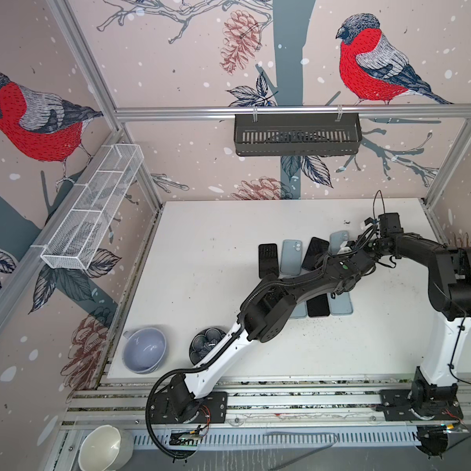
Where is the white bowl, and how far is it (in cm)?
(106, 447), 68.5 cm
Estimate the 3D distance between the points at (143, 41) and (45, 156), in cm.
42.0
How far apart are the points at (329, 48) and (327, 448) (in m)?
1.087
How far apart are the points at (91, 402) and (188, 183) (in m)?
0.810
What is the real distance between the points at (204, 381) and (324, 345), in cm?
37.4
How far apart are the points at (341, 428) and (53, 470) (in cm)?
69.6
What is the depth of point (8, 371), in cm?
59.6
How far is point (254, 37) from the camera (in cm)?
83.3
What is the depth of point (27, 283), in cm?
59.6
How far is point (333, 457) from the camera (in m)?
0.682
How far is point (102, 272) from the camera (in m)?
0.921
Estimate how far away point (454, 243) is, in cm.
111.6
